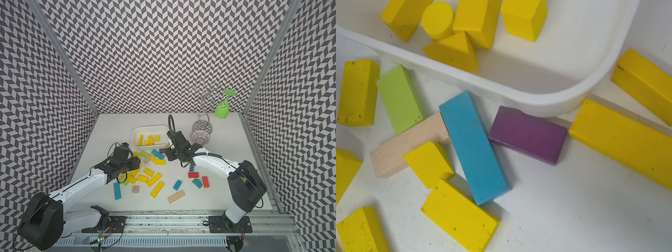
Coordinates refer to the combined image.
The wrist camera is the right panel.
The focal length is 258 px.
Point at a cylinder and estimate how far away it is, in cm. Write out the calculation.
Position in the image: (438, 19)
Edge pixels: (431, 3), (445, 37)
Size in pixels = √((445 - 431)² + (37 - 3)²) = 37 px
Actual size ≈ 3.2 cm
Depth = focal length × actual size / size in pixels = 258 × 3.2 / 37 = 22.3 cm
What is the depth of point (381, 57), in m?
0.28
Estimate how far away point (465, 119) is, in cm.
22.6
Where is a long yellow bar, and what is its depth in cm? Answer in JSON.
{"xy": [636, 144], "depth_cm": 19.3}
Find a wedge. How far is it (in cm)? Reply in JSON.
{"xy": [453, 50], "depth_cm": 22.5}
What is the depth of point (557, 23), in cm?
24.0
